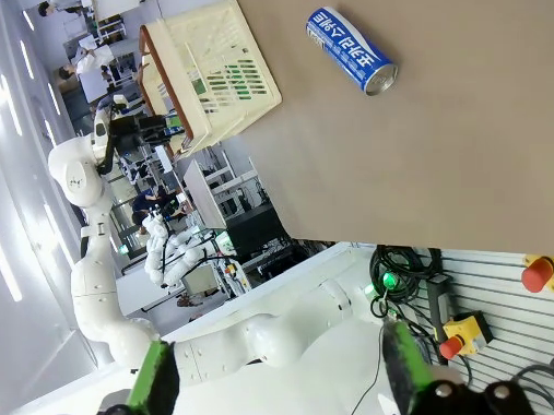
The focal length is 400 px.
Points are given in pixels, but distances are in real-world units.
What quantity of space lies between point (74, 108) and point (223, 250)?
4.436 m

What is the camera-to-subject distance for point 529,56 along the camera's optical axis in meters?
0.286

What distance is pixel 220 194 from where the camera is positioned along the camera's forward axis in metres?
3.405

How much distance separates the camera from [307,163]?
31.23 inches

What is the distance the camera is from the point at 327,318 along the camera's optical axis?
905mm

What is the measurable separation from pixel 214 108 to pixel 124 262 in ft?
20.215

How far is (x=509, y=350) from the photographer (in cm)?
64.2

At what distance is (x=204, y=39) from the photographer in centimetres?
69.9

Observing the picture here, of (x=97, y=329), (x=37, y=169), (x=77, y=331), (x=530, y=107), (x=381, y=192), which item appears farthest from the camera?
(x=37, y=169)

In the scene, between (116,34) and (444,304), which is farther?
(116,34)

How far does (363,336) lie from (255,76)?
59.00 inches

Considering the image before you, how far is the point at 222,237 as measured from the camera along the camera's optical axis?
124.57 inches

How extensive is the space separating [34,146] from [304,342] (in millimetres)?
5436

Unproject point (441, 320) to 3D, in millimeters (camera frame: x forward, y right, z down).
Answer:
(748, 341, 231)

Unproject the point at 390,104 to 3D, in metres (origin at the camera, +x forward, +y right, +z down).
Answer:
(0.492, 0.147, -0.136)

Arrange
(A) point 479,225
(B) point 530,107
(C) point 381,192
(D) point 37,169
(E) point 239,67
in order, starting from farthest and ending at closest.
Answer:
(D) point 37,169
(E) point 239,67
(C) point 381,192
(A) point 479,225
(B) point 530,107

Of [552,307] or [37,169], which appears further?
[37,169]

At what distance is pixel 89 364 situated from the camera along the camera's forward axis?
11.538 ft

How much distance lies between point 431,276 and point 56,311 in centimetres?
385.6

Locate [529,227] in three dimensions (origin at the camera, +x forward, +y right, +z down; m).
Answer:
(0.366, 0.270, 0.018)

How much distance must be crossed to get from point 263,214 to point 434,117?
279.6 cm

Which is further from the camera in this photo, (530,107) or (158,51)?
(158,51)

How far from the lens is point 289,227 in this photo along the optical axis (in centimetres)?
106.1
